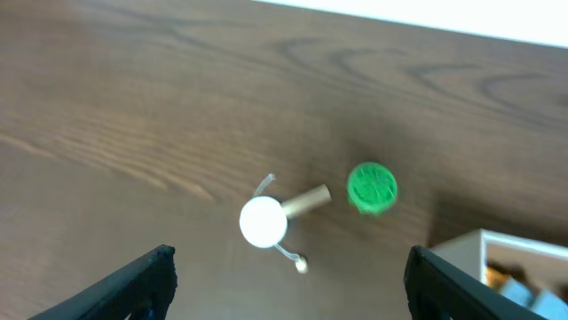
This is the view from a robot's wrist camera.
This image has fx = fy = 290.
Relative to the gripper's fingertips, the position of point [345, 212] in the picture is higher.
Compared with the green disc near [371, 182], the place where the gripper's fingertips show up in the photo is lower.
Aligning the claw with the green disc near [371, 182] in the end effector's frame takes 4 inches to the right and 3 inches down.
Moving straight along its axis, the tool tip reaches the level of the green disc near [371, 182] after 8 inches.
